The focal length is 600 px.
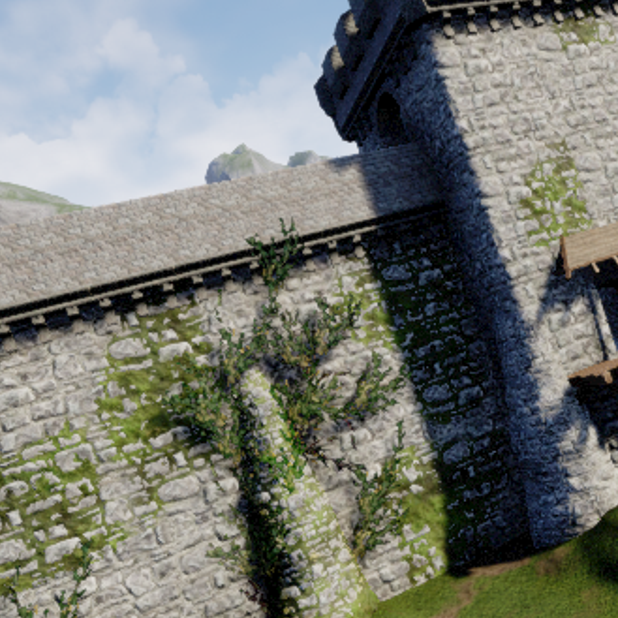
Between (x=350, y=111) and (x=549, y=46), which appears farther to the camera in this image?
(x=350, y=111)

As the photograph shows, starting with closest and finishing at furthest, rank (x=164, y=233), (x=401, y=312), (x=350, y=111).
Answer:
(x=164, y=233) → (x=401, y=312) → (x=350, y=111)

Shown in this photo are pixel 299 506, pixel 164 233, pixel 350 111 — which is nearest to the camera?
pixel 299 506

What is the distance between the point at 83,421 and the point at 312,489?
778cm

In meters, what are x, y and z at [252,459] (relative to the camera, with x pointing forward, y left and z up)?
(20.98, 1.83, -5.20)

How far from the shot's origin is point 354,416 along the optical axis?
22.3 m

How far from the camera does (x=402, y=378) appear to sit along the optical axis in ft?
74.2

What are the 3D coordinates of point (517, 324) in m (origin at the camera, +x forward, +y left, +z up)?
(21.08, -7.65, -0.54)

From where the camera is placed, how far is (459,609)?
19375 mm

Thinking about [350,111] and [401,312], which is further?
[350,111]

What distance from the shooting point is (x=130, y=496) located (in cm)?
2060

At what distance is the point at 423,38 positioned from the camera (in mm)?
22297

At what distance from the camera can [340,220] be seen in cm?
2295

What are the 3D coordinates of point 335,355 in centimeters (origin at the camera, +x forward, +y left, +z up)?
(2257, -108, -178)

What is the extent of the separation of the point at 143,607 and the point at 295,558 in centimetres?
504

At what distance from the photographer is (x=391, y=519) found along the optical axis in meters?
21.9

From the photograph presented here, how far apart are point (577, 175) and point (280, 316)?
12.6m

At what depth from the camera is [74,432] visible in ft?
67.8

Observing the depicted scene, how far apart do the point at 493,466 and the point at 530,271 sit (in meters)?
7.94

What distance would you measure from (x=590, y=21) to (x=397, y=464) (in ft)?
63.6

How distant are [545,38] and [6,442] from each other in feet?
78.3

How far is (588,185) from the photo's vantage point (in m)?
22.4
